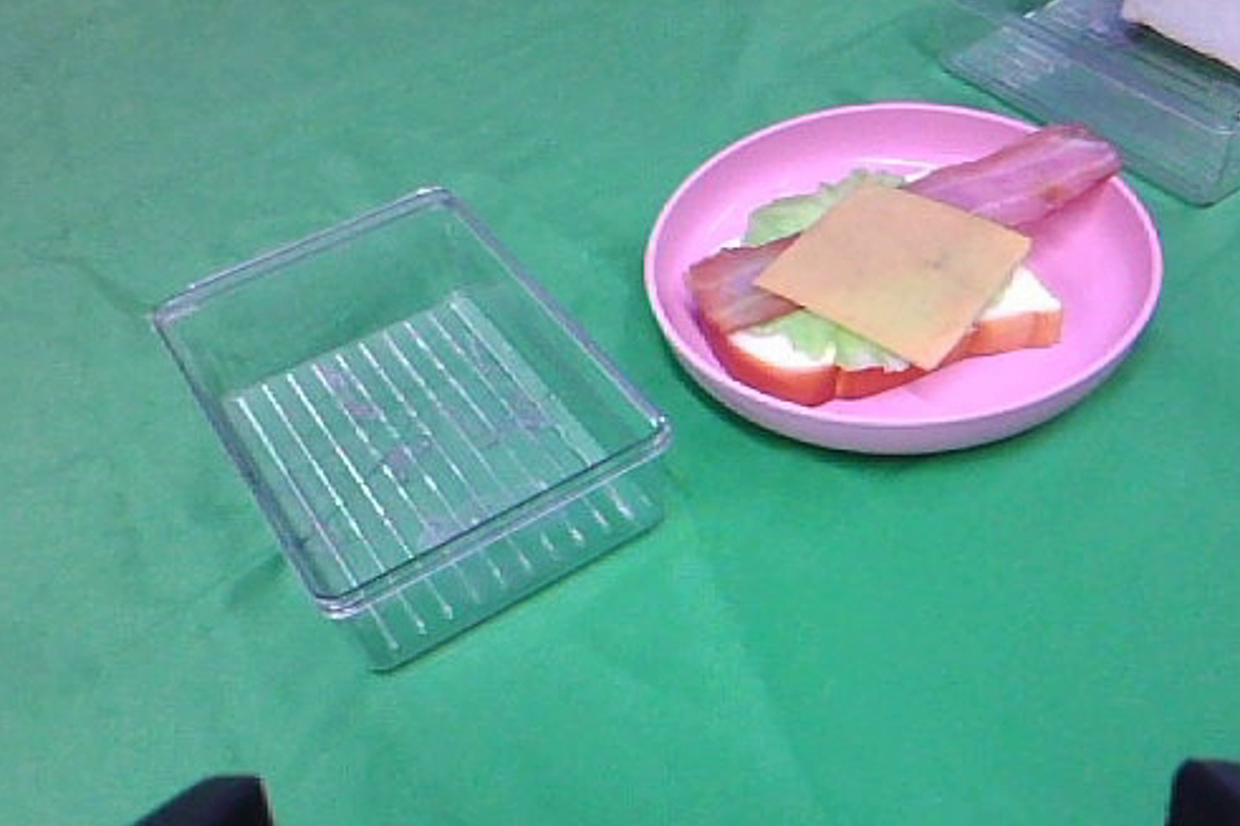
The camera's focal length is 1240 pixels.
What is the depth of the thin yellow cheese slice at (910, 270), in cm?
52.7
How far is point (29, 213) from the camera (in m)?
0.637
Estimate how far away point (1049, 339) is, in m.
0.512
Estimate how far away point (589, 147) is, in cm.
64.1
